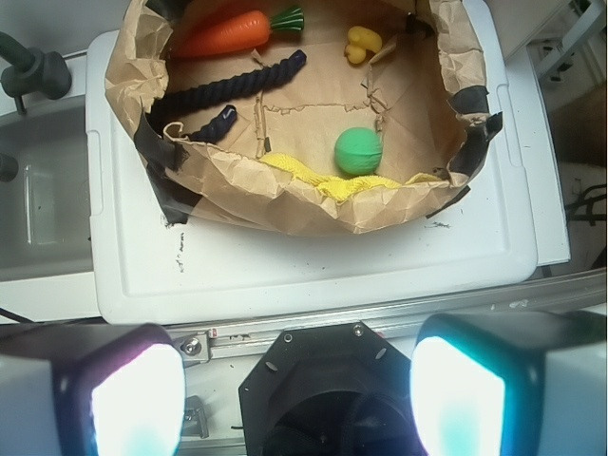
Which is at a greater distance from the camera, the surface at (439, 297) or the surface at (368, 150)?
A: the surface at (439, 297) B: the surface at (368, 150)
A
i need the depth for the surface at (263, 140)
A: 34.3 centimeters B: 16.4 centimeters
A
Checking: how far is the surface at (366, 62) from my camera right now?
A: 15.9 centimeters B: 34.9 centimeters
B
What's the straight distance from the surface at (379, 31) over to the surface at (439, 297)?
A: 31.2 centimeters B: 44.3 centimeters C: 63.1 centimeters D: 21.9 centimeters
A
